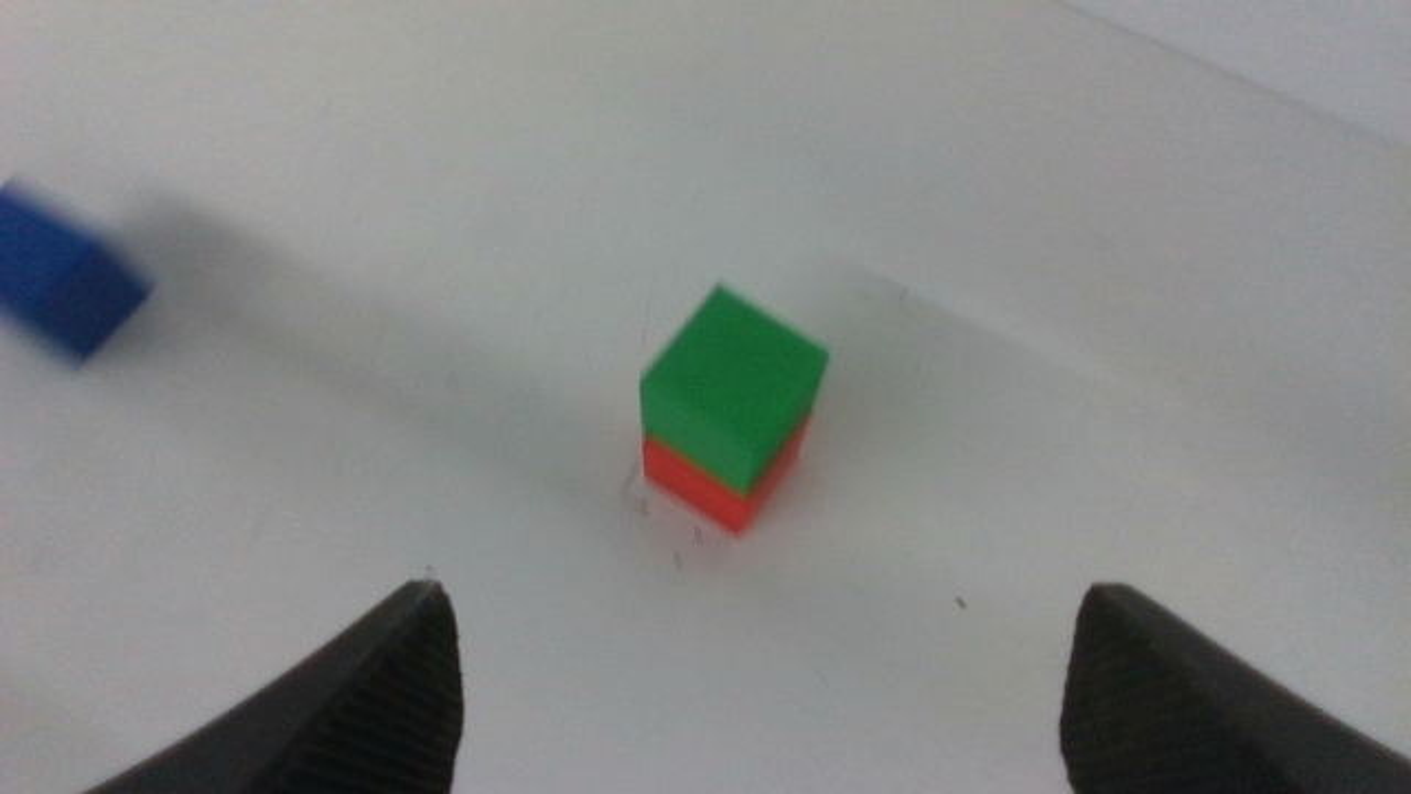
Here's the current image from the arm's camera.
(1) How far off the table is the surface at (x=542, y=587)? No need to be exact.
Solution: 0 inches
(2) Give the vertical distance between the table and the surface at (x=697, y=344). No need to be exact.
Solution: 4 inches
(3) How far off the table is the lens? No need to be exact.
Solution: 16 inches
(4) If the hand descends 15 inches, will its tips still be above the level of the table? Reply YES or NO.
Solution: NO
